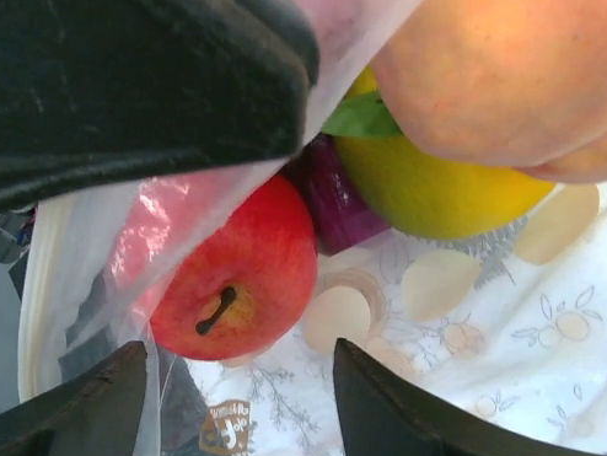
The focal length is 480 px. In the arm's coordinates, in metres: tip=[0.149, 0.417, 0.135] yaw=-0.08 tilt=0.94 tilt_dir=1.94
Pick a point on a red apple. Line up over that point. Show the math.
Red apple: pixel (236, 295)
Where the gripper would land: (358, 314)
Error right in the picture: about -0.017 m
Error up in the picture: about 0.015 m
Picture right, in the arm's axes = (cos(yaw), sin(yaw)) = (cos(-0.08), sin(-0.08)) = (0.997, -0.080)
Picture up, in the arm's axes = (-sin(yaw), cos(yaw)) = (0.080, 0.997)
Move = error right * picture right + error up * picture up = -0.017 * (0.997, -0.080) + 0.015 * (0.080, 0.997) = (-0.016, 0.016) m
Goal = tip + move = (0.149, 0.417) + (-0.016, 0.016) = (0.133, 0.433) m
Length of the move = sqrt((-0.016)^2 + 0.016^2) = 0.023 m
Already lined up (within 0.02 m)? 0.023 >= 0.02, so no
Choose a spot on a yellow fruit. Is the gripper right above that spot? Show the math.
Yellow fruit: pixel (430, 197)
Where the gripper would land: (358, 314)
Error right in the picture: about 0.050 m
Error up in the picture: about 0.046 m
Picture right, in the arm's axes = (cos(yaw), sin(yaw)) = (cos(-0.08), sin(-0.08)) = (0.997, -0.080)
Picture up, in the arm's axes = (-sin(yaw), cos(yaw)) = (0.080, 0.997)
Move = error right * picture right + error up * picture up = 0.050 * (0.997, -0.080) + 0.046 * (0.080, 0.997) = (0.054, 0.042) m
Goal = tip + move = (0.149, 0.417) + (0.054, 0.042) = (0.203, 0.459) m
Length of the move = sqrt(0.054^2 + 0.042^2) = 0.068 m
Lined up (within 0.02 m)? 0.068 >= 0.02, so no
